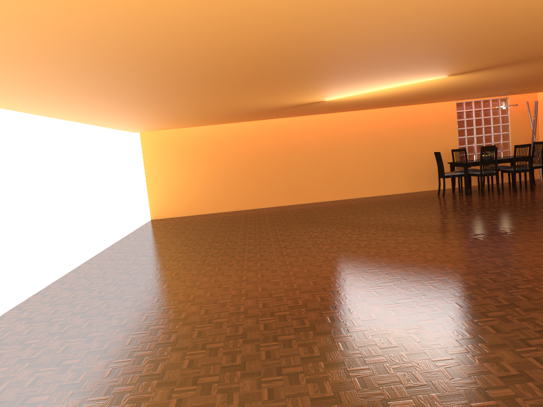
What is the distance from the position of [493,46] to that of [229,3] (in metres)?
2.48

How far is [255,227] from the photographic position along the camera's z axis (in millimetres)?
7108

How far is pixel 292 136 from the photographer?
936 cm

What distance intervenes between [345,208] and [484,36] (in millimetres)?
5154

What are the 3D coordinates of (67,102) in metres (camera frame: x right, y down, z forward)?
(-1.82, -0.90, 4.19)

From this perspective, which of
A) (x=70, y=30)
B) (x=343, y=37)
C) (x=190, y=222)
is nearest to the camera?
(x=70, y=30)

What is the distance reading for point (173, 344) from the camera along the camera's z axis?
2845 mm

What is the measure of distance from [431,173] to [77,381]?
27.6 feet

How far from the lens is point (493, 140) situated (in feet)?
31.3

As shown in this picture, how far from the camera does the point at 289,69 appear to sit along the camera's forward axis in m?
3.65

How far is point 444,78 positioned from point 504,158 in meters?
3.87

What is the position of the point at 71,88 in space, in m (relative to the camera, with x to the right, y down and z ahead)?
(-1.49, -0.86, 3.51)

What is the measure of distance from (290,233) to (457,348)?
3.88 meters

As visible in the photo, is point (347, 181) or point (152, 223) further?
point (347, 181)

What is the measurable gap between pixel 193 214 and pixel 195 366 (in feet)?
23.2

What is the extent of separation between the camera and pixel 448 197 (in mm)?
8241

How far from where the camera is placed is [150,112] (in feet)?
18.6

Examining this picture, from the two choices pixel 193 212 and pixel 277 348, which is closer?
pixel 277 348

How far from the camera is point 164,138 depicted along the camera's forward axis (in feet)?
30.4

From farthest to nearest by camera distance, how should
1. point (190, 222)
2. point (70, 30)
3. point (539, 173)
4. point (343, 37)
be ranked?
point (539, 173), point (190, 222), point (343, 37), point (70, 30)

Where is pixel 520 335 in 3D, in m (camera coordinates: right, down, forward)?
(1.32, 0.70, 2.48)

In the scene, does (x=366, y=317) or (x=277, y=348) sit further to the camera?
(x=366, y=317)

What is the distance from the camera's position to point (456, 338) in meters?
2.52
